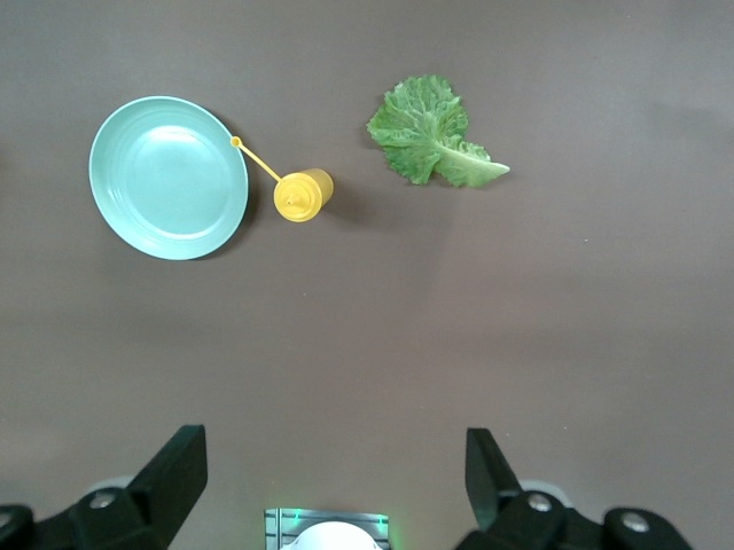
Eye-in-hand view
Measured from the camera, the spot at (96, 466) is 0.685 metres away.
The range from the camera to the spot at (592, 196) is 0.564 metres.
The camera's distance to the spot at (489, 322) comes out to 0.610 metres.
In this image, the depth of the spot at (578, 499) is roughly 0.679 metres.
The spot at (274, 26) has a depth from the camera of 0.521 metres.
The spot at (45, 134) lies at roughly 0.559 metres from the camera.
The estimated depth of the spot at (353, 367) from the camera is 0.632 metres.
